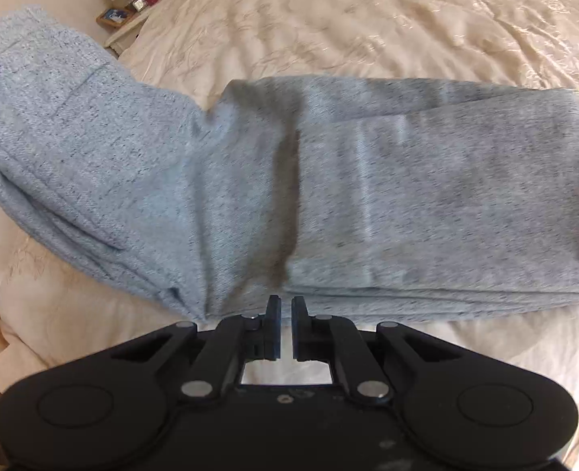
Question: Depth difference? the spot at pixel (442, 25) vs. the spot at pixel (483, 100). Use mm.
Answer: 62

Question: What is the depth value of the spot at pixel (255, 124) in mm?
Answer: 278

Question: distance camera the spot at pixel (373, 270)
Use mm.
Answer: 192

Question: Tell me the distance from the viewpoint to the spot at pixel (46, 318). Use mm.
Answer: 333

